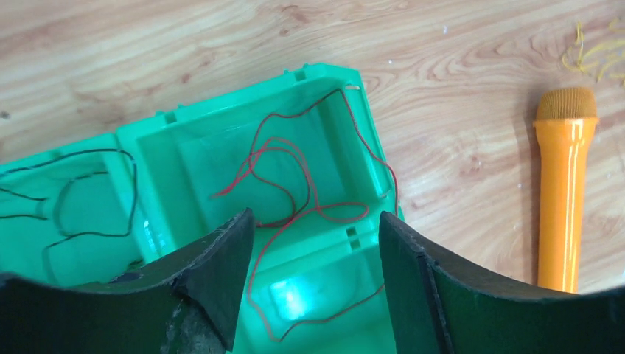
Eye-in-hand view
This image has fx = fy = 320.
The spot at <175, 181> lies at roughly two hundred fifty-one millimetres from the camera.
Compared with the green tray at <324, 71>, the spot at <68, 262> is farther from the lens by fifty-two millimetres.
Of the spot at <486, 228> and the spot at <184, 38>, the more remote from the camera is the spot at <486, 228>.
